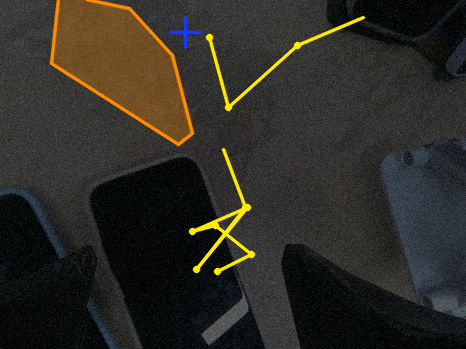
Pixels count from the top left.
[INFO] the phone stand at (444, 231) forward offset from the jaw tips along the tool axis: 1.9 inches.
